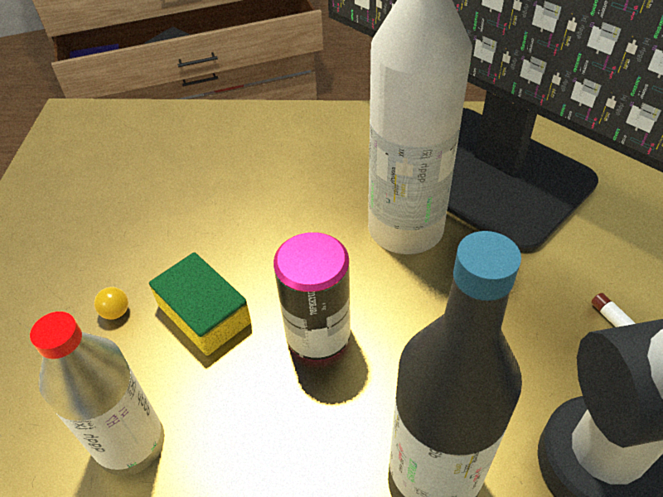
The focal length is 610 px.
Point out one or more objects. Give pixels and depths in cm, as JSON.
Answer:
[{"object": "bottle", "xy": [457, 379], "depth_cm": 34.3}, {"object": "sponge", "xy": [200, 302], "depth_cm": 60.3}, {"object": "can", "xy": [314, 294], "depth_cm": 51.6}, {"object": "ball", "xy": [111, 303], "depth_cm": 62.1}]

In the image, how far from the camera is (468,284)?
29.5 centimetres

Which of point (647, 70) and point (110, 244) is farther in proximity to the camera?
point (110, 244)

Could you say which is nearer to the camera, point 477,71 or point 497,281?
point 497,281

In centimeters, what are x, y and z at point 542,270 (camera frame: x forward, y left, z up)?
(66.6, -22.8, -2.4)

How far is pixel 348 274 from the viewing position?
536 millimetres

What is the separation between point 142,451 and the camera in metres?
0.520

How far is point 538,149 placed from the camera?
778 mm

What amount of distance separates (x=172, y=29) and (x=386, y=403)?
177.3cm

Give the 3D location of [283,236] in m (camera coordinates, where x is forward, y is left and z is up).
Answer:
(0.711, 0.056, 0.014)

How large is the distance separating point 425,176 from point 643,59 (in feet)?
0.703

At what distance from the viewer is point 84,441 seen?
19.02 inches

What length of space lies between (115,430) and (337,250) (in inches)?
9.02

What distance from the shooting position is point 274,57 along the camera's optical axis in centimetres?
203.4

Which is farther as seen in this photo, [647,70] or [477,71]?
[477,71]

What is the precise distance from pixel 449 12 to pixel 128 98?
1.828 metres

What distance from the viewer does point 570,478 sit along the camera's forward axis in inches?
19.16

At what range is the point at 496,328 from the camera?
1.057 ft
